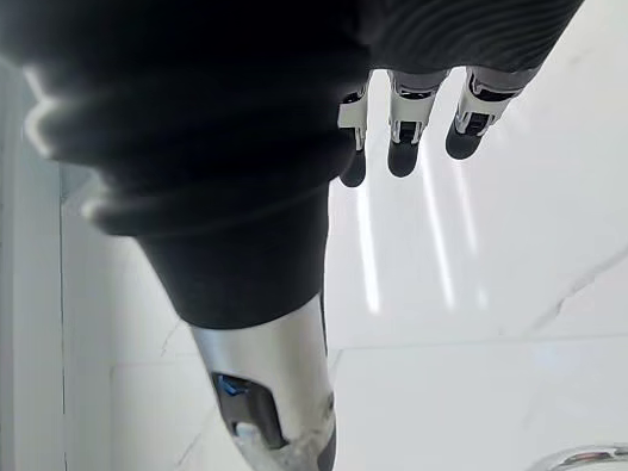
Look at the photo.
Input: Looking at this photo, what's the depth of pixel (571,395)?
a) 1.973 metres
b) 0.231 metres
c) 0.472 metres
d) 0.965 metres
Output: c)
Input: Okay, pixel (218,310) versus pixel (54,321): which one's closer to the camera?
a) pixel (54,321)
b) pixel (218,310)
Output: b)
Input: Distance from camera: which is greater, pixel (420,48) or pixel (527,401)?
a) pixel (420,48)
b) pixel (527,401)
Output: b)
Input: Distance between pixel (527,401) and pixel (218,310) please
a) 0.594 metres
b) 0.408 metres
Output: a)
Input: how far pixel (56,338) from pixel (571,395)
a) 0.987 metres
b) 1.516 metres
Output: b)
